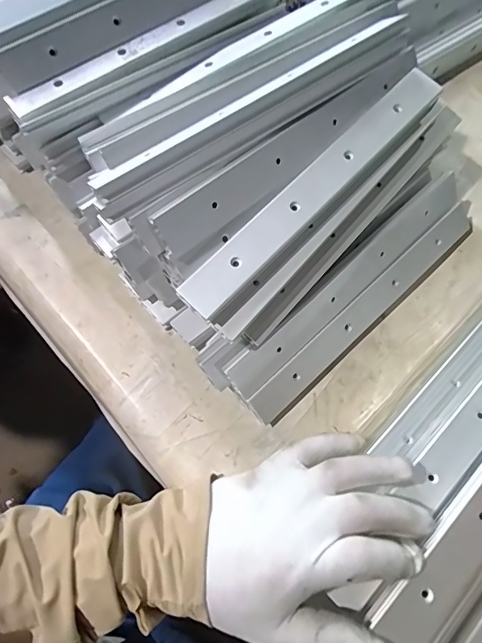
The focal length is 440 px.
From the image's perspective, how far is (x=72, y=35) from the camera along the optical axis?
0.342 m

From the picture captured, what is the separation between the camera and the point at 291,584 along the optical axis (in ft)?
0.813

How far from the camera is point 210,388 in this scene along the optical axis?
1.157 feet

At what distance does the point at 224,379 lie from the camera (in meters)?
0.322

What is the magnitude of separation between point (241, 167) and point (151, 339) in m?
0.157

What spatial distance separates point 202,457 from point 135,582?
0.310 feet

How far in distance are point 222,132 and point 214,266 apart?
88mm

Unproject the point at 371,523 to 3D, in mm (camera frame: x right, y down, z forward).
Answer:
(76, 118, 260)

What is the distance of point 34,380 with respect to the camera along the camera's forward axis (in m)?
1.028

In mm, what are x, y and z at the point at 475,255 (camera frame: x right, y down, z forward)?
(214, -60, 404)

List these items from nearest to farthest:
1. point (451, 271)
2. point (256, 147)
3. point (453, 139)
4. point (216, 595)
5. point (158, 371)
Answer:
point (216, 595), point (256, 147), point (158, 371), point (451, 271), point (453, 139)

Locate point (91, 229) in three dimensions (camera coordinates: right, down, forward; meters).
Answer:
(-0.124, -0.076, 0.365)

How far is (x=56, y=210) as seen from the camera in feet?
1.314

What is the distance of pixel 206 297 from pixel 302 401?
125 mm

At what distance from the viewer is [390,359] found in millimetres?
369

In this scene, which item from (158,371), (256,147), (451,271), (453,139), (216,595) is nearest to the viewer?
(216,595)

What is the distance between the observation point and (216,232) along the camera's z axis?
302 mm

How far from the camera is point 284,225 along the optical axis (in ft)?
1.007

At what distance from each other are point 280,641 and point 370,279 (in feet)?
0.842

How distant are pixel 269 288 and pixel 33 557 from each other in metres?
0.223

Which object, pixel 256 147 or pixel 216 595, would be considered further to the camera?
pixel 256 147

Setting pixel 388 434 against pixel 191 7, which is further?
pixel 191 7

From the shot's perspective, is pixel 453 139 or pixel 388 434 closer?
pixel 388 434
